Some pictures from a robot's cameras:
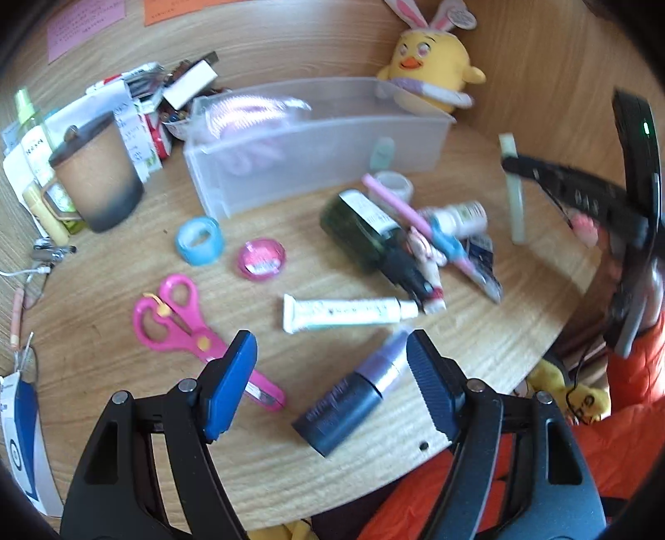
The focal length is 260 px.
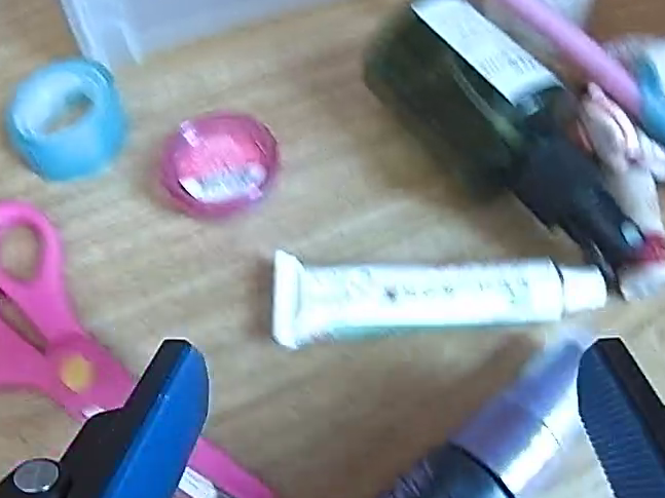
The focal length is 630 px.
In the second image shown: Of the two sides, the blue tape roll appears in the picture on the left.
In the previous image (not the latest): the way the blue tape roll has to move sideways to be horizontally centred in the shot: right.
